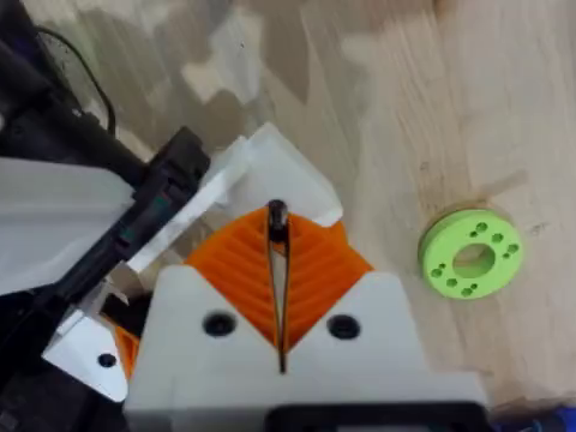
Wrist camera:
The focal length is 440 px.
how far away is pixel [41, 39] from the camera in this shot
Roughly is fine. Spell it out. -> thirty-three centimetres
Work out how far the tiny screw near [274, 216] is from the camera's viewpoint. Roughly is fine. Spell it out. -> nineteen centimetres
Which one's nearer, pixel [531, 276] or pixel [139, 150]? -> pixel [139, 150]
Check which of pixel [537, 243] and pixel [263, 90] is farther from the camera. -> pixel [537, 243]
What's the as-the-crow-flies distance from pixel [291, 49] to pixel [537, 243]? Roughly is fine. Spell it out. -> twenty-nine centimetres
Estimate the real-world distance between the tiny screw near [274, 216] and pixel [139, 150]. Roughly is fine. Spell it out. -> twenty-three centimetres
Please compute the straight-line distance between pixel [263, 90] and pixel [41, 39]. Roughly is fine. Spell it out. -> eighteen centimetres
